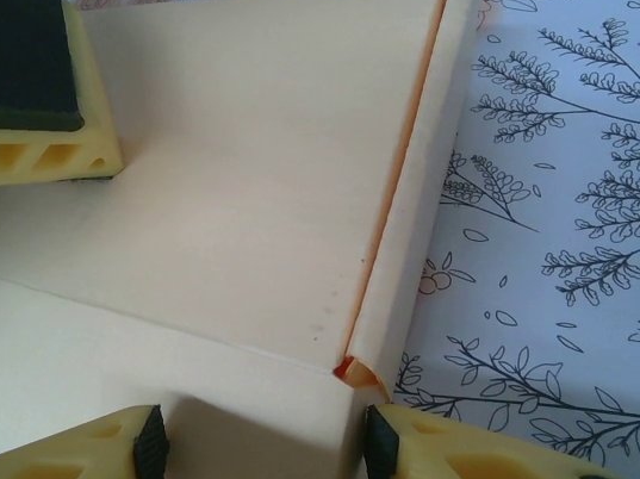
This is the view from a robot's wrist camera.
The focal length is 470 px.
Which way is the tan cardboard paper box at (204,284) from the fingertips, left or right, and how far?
left 1.4 cm

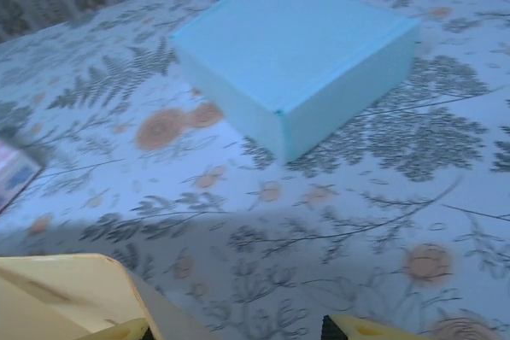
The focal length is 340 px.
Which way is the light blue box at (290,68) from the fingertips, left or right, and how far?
right 3.1 cm

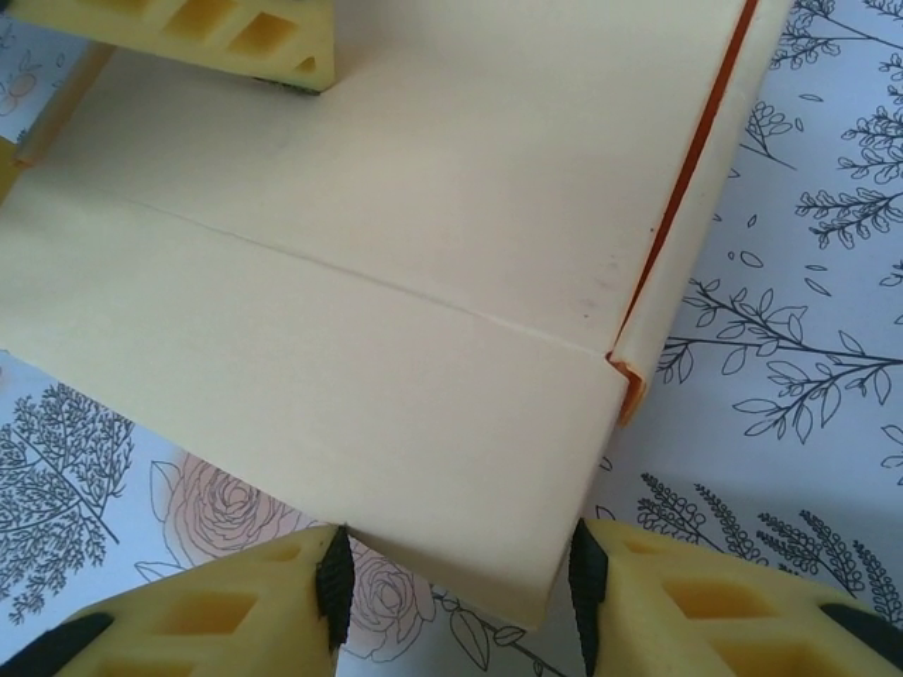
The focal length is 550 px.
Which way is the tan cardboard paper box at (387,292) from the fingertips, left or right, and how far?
left 1.4 cm

